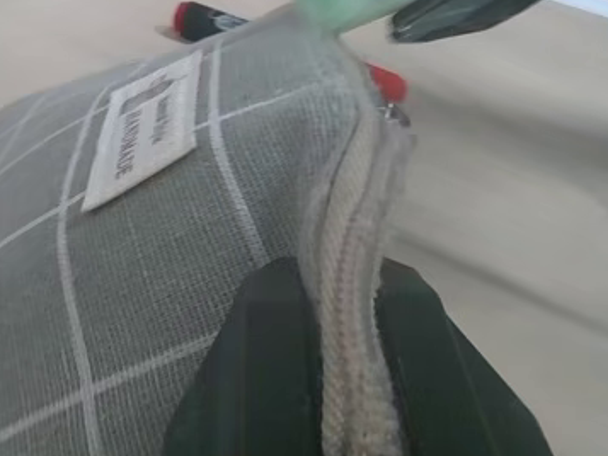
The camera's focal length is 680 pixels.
Taking depth into account, point x=460, y=152 and the grid pouch at x=60, y=329 are 9.1 inches apart.
Measured in 3D, the distance from point x=367, y=14 to the red marker at x=208, y=16 is 7.3 inches.
The grid pouch at x=60, y=329 sits 4.4 inches from the camera.
The red marker at x=208, y=16 lies at roughly 13.3 inches from the camera.
Point x=114, y=235 lies at roughly 4.7 inches from the camera.
Point x=121, y=434 appears at a camera distance of 3.7 inches.
